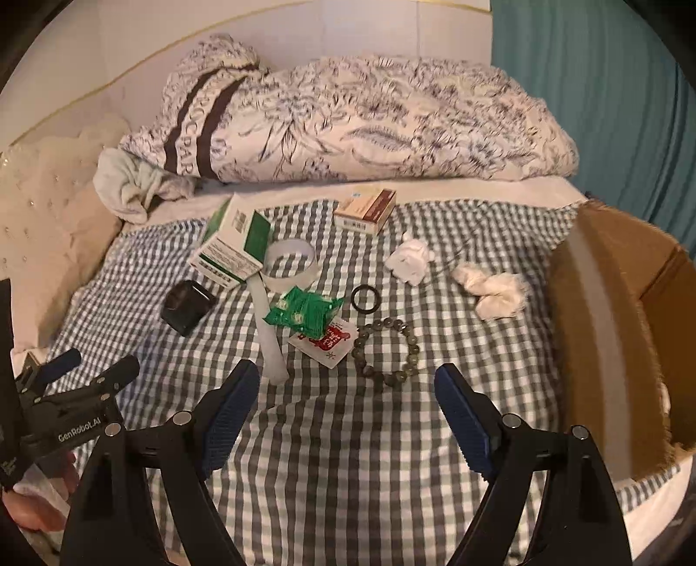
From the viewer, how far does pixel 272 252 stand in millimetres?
377

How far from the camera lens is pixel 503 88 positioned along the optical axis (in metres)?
0.482

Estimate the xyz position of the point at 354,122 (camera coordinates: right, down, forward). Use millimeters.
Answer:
(12, -314, 426)

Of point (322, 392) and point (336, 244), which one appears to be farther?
point (336, 244)

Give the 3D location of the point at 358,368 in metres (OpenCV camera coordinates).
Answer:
(0.011, 0.076, 0.264)

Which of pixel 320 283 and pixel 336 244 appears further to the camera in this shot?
pixel 336 244

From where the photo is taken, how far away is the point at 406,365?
0.861ft

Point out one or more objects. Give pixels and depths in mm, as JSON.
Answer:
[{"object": "checked cloth", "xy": [348, 457], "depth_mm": 207}]

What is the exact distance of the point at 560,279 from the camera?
239mm

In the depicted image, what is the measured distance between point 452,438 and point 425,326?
126mm

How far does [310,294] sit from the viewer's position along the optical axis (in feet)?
1.009

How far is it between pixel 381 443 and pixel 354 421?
0.107 ft

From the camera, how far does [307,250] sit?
14.93 inches

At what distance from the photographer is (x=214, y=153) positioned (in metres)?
0.428

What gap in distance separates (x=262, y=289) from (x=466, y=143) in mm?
472

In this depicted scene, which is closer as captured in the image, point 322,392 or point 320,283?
point 322,392

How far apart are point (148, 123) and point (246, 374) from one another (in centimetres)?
76.8

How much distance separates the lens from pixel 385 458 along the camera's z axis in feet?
0.672
